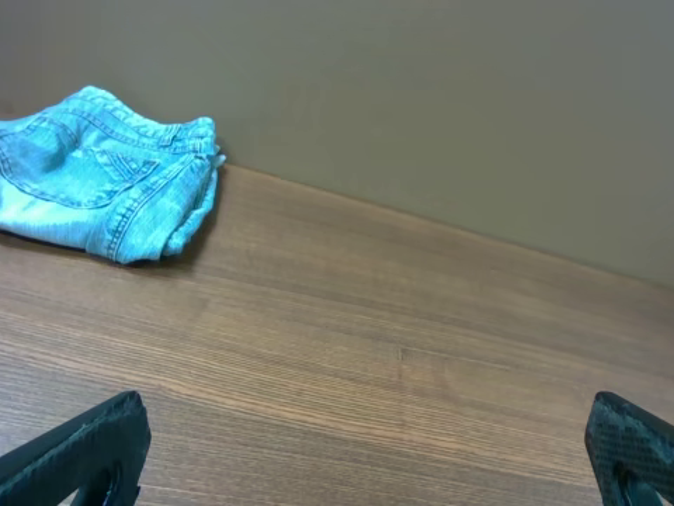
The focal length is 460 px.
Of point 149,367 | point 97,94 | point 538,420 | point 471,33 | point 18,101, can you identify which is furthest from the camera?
point 18,101

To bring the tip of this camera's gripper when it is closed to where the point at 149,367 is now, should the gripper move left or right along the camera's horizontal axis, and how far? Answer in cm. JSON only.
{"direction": "left", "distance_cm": 12.9}

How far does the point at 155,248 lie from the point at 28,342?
0.108 metres

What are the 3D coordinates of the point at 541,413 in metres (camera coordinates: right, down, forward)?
(0.168, 0.132, 0.360)

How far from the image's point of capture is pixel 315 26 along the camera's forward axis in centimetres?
50.2

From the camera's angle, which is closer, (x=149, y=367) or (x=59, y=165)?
(x=149, y=367)

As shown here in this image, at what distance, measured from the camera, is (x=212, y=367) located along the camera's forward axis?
1.051 ft

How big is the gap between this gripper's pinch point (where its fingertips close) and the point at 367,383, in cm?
25.6

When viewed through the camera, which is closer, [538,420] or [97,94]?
[538,420]

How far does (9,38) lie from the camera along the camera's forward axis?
54.2cm

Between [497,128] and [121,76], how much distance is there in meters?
0.450

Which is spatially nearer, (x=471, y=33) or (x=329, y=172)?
(x=471, y=33)

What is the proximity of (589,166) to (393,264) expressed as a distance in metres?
0.291

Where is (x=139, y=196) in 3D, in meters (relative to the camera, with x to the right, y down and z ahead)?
(-0.165, -0.048, 0.396)

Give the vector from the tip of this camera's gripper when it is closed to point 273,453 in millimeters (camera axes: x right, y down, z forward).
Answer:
(-45, 86, 182)

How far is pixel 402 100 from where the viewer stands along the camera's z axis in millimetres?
535

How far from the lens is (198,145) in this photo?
514 mm

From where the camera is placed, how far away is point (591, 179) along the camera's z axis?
562mm

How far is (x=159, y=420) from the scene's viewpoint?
0.276 meters

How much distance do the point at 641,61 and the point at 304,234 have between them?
1.395 feet

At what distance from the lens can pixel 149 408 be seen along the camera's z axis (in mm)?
282

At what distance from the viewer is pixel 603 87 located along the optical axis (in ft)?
1.651

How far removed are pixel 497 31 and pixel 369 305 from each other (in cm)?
33.1

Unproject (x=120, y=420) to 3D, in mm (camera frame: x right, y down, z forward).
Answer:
(-41, 32, 89)

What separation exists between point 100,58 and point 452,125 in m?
0.418

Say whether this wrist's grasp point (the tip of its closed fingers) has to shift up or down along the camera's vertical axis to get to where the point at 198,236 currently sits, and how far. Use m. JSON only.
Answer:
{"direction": "up", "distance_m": 0.049}

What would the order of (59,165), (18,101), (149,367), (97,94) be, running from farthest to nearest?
1. (18,101)
2. (97,94)
3. (59,165)
4. (149,367)
